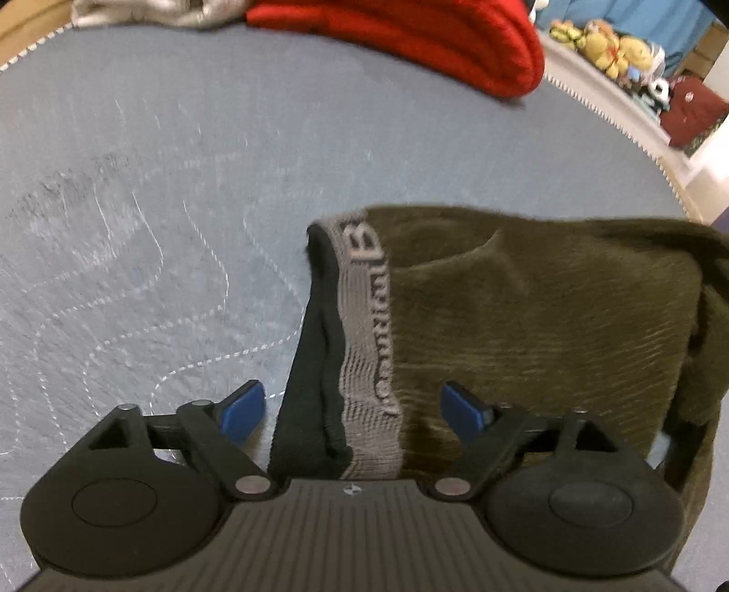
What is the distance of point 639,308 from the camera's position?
0.684 ft

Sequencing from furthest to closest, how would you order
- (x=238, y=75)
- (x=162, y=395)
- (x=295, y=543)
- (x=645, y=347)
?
1. (x=238, y=75)
2. (x=645, y=347)
3. (x=162, y=395)
4. (x=295, y=543)

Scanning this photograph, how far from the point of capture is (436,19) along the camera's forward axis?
15.29 inches

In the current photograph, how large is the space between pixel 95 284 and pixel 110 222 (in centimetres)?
5.5

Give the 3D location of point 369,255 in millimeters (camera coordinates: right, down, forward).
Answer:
(8, -29, 200)

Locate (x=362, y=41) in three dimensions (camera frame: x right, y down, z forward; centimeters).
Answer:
(1.1, -46.2, 46.5)

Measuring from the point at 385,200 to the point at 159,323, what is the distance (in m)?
0.199

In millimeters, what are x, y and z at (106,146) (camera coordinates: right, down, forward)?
(-240, -151, 232)

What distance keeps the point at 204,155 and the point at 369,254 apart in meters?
0.179

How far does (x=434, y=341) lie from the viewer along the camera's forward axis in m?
0.202

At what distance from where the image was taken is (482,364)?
0.670 feet

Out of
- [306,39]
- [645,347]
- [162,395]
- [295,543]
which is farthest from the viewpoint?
[306,39]

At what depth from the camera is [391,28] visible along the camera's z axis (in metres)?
0.428

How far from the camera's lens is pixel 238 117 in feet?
0.950

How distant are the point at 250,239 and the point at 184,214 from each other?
57 millimetres

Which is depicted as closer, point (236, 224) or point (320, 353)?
point (320, 353)

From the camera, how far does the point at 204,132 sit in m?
0.268

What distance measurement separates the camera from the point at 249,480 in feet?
0.197

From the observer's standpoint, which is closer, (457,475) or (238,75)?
(457,475)

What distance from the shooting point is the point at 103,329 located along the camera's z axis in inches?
6.43

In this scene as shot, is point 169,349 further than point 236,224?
No

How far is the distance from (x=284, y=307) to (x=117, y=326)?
0.352ft

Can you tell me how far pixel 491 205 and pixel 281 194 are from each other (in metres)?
0.208
